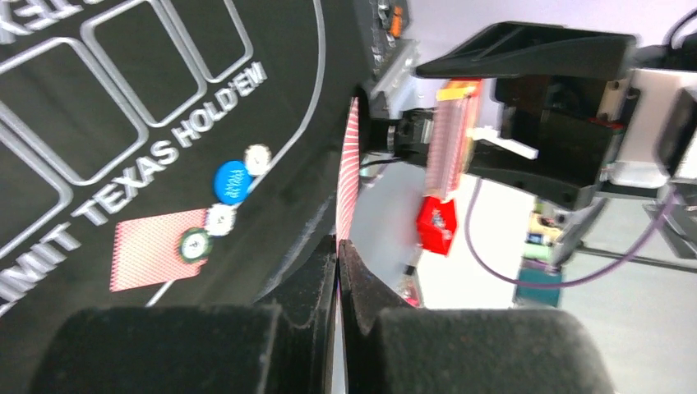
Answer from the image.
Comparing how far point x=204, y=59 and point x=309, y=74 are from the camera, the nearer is point x=204, y=59.
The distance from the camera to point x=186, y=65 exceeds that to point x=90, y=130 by 0.060 m.
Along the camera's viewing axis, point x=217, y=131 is 0.381 m out.
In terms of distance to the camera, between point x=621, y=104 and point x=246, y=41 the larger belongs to point x=246, y=41.
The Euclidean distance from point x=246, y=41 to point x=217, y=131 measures 0.109 m.
